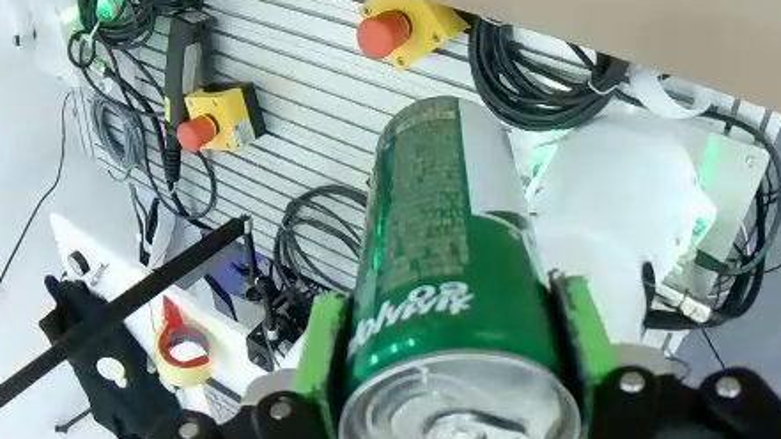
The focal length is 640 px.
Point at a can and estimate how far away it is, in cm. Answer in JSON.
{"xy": [459, 409], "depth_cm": 11.5}
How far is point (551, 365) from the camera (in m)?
0.11
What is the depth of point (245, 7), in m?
0.74
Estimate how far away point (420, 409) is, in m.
0.11
